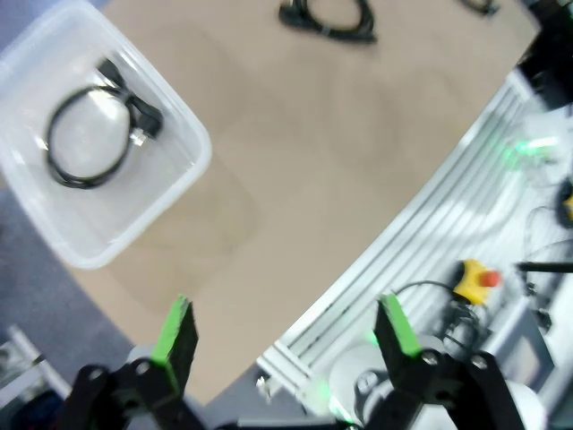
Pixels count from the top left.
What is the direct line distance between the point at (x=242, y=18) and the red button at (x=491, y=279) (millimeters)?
Somewhere around 669 millimeters.
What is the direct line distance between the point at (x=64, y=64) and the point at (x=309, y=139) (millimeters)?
Somewhere around 405 millimeters.
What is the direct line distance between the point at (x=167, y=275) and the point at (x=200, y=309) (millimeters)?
Somewhere around 64 millimeters.
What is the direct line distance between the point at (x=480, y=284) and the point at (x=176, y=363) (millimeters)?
Somewhere around 665 millimeters.
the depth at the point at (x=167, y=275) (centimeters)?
I'd estimate 41.7 centimeters.
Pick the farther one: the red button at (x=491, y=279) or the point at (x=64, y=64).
Looks like the red button at (x=491, y=279).
